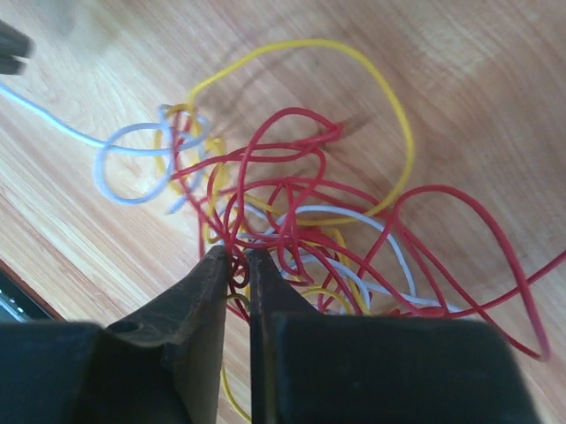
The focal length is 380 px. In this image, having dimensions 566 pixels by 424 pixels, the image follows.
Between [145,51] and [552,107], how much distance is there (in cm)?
13.0

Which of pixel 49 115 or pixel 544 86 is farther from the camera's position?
pixel 49 115

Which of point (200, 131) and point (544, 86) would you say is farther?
point (200, 131)

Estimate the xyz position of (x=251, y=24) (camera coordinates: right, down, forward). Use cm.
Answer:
(-1.0, -6.0, 11.9)

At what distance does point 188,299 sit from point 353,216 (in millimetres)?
73

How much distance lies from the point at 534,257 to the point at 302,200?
7.7cm

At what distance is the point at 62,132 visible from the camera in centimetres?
17.2

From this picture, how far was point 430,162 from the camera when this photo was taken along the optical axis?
0.12m

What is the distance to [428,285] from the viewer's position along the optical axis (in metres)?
0.15

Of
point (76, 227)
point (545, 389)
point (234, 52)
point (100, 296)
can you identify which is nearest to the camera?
point (234, 52)

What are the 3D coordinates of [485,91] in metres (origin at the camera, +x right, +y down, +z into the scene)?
(0.055, -0.033, 0.109)

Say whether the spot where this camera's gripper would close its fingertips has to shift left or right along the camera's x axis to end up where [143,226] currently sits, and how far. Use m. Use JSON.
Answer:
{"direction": "left", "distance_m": 0.051}

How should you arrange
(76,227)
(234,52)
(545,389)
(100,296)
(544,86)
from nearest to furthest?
1. (544,86)
2. (234,52)
3. (545,389)
4. (76,227)
5. (100,296)

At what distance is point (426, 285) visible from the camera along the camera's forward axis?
146 millimetres

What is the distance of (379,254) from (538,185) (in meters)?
0.05

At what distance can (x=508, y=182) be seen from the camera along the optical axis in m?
0.12

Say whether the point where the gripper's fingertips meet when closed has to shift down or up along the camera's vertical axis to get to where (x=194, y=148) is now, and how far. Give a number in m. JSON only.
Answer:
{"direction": "up", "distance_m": 0.042}

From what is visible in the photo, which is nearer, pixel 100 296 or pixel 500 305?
pixel 500 305

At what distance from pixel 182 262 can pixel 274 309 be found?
0.12m

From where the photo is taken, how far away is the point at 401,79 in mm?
114

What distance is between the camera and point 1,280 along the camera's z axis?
0.923 feet

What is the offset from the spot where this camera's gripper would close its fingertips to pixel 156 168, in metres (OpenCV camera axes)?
(-0.037, -0.036, 0.015)

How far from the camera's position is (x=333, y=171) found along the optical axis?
5.36 inches

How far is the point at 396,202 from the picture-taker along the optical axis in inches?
5.26

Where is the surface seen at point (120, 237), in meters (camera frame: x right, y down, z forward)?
(-0.087, 0.014, 0.197)

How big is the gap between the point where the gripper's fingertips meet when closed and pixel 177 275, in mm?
63

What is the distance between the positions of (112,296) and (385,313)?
0.16 m
